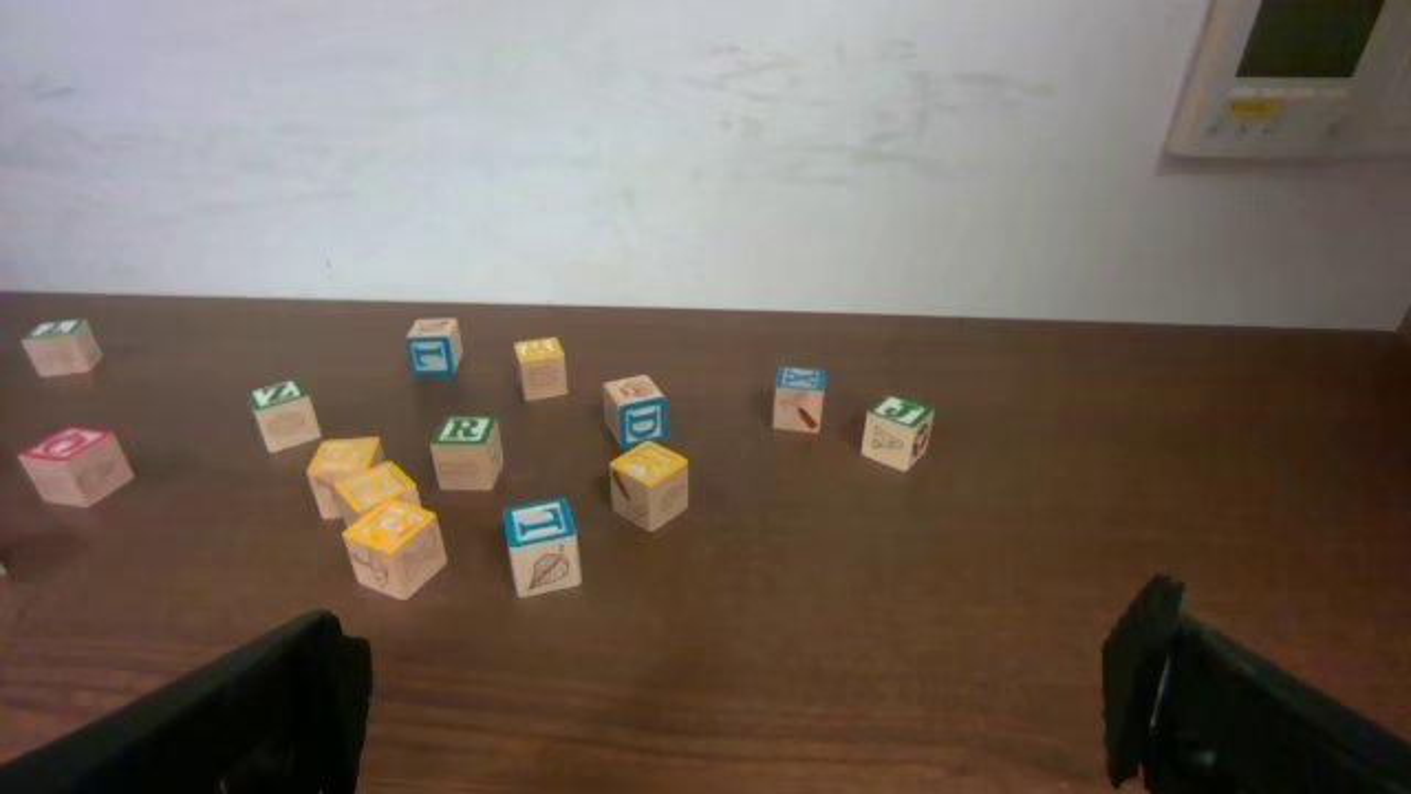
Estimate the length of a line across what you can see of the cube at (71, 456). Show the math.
Physical size ≈ 4.2 cm
Opposite edges: (59, 432), (94, 501)
Size in pixels = √((94 - 59)² + (501 - 432)²) = 77 px
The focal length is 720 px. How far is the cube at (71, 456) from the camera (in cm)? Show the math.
Depth = focal length × physical size / size in pixels = 720 × 4.2 / 77 = 39.3 cm
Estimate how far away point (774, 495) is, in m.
0.398
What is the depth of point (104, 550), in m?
0.355
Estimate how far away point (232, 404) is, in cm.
48.1
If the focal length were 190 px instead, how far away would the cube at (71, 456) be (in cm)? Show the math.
Depth = focal length × physical size / size in pixels = 190 × 4.2 / 77 = 10.4 cm
